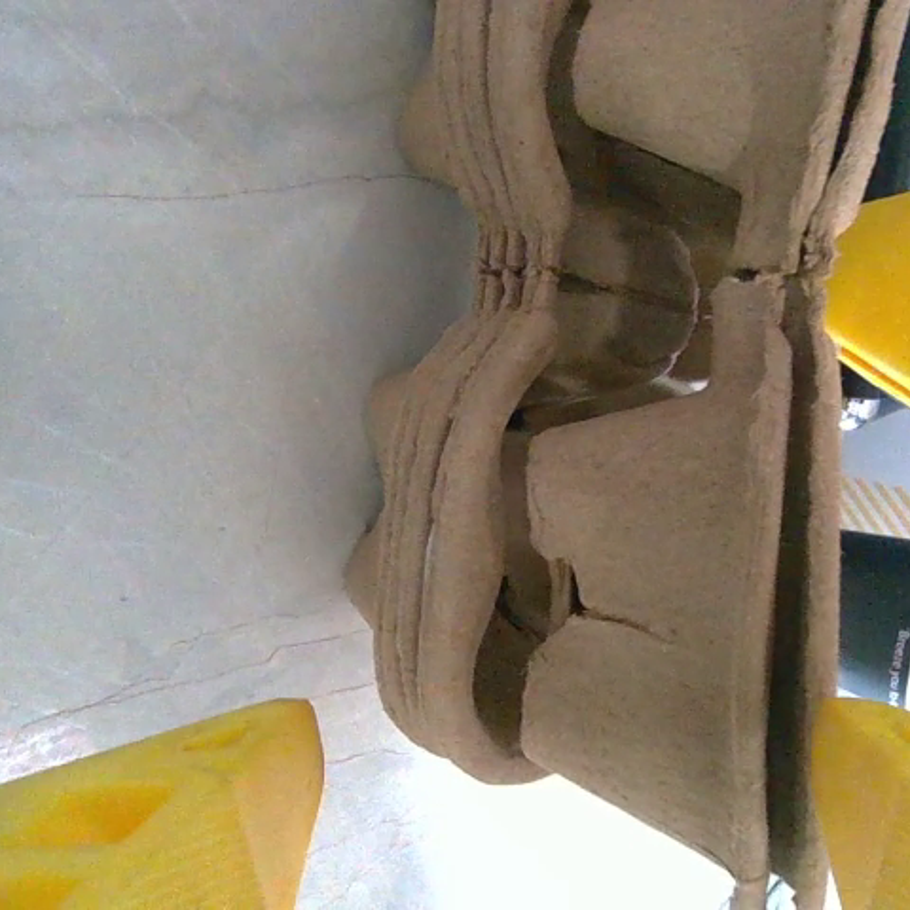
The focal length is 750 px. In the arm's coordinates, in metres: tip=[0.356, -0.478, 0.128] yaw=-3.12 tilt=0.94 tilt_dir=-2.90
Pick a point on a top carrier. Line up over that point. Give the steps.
Top carrier: at (664, 571)
Spot straight below the gripper: (163, 553)
Gap right in the picture ≈ 0.028 m
Gap up in the picture ≈ 0.011 m (measured in the arm's xy plane; from this camera angle, the point appears below the landing spot)
Picture right, in the arm's axes = (cos(yaw), sin(yaw)) = (cos(-3.12), sin(-3.12)) = (-1.000, -0.022)
Picture up, in the arm's axes = (-sin(yaw), cos(yaw)) = (0.022, -1.000)
Move = gap right * picture right + gap up * picture up = 0.028 * (-1.000, -0.022) + 0.011 * (0.022, -1.000) = (-0.028, -0.012) m
Goal = tip + move = (0.356, -0.478) + (-0.028, -0.012) = (0.328, -0.490) m
Distance to move = sqrt((-0.028)^2 + (-0.012)^2) = 0.030 m
Lined up to begin with (within 0.02 m)? 0.030 >= 0.02, so no
